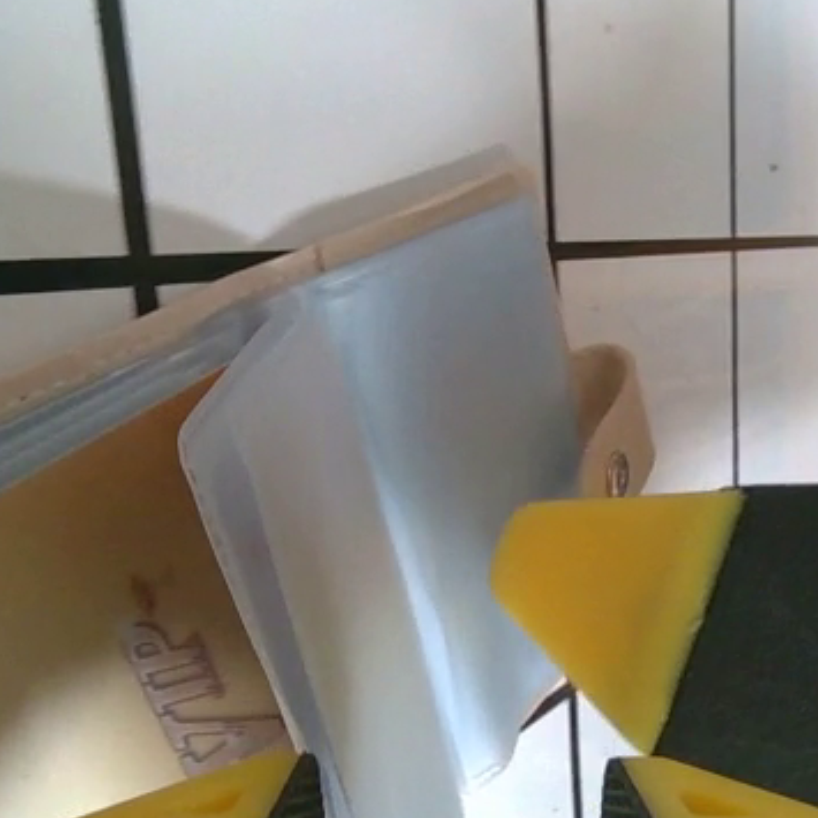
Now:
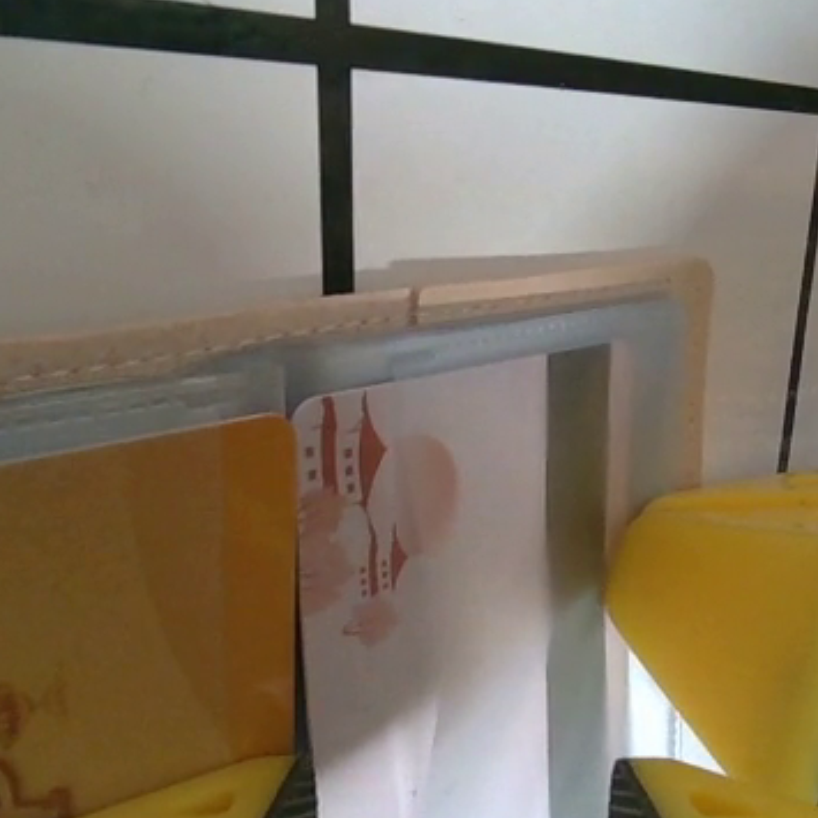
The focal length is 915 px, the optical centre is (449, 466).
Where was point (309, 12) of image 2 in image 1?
[117, 249]
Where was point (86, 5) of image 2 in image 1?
out of view
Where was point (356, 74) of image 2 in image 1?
[157, 287]
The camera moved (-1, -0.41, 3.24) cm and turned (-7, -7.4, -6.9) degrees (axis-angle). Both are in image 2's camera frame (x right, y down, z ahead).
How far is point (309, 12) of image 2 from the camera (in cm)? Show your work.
Same point in image 1: (117, 249)
Lens distortion: small
Without the rotation = (117, 249) rotated by (7, 7.4, 6.9) degrees = (270, 105)
Parallax in y = 105 - 12 = 93 px
Pixels from centre = 105 - 466 = -361 px
Depth = (focal length × move down - pixels from centre × move ahead) / parallax = (915 × (-0.41) - (-361) × 3.24) / 93 = (-375.15 - (-1169.64)) / 93 = 794.49 / 93 = 8.5 cm
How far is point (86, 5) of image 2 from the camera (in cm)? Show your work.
Same point in image 1: out of view, so can't triangulate
Estimated depth ≈ 7.0 cm
